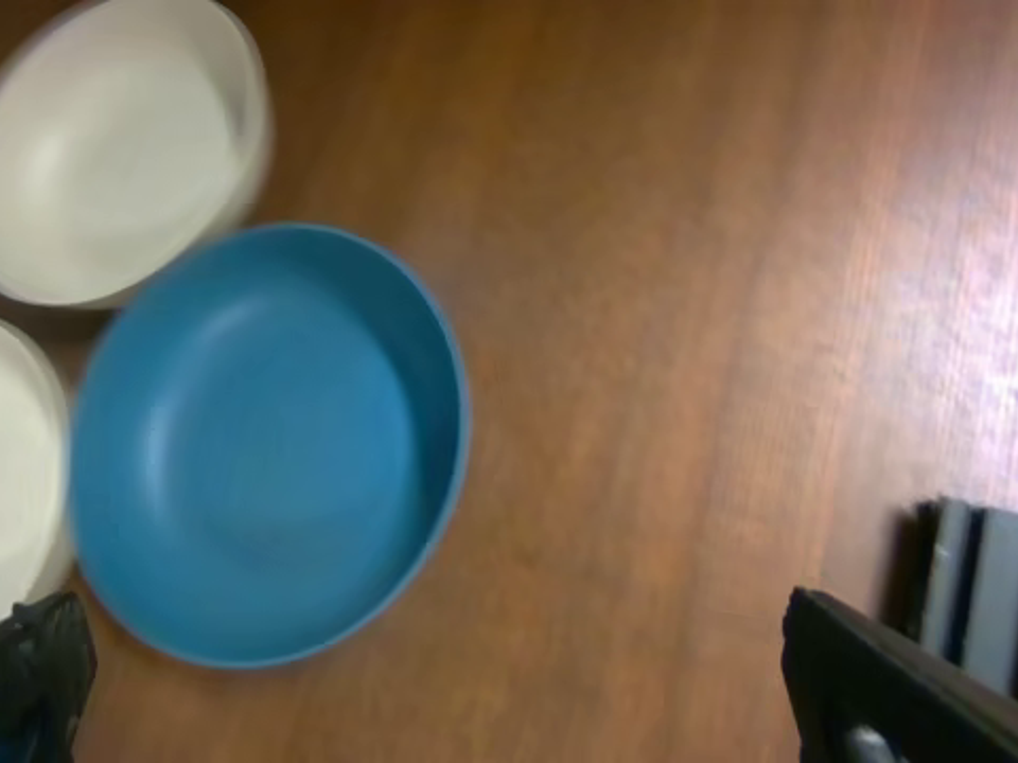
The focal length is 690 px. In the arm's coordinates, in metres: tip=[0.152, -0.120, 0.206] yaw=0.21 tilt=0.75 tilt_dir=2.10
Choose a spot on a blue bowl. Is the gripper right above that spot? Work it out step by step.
Blue bowl: at (272, 416)
Going straight down, the gripper lands at: (567, 593)
Gap right in the picture ~ -0.145 m
Gap up in the picture ~ 0.086 m
Picture right, in the arm's axes = (cos(yaw), sin(yaw)) = (cos(0.21), sin(0.21)) = (0.978, 0.208)
Picture up, in the arm's axes = (-sin(yaw), cos(yaw)) = (-0.208, 0.978)
Move = gap right * picture right + gap up * picture up = -0.145 * (0.978, 0.208) + 0.086 * (-0.208, 0.978) = (-0.160, 0.054) m
Target = tip + move = (0.152, -0.120) + (-0.160, 0.054) = (-0.008, -0.066) m
Length of the move = sqrt((-0.160)**2 + 0.054**2) = 0.169 m
Lined up (within 0.02 m)? 0.169 >= 0.02, so no
